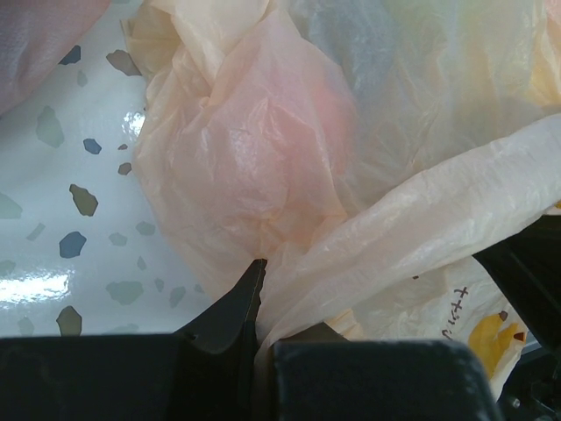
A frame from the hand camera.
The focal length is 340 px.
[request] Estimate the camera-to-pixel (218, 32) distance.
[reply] That's 18.5 cm.
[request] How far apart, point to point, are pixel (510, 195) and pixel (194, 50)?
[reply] Straight line: 16.0 cm.
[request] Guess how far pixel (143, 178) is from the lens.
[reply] Approximately 19.5 cm.
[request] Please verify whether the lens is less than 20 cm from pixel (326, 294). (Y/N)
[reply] Y
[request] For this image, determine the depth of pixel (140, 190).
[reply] Depth: 20.2 cm.
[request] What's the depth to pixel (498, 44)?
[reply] About 23.4 cm.
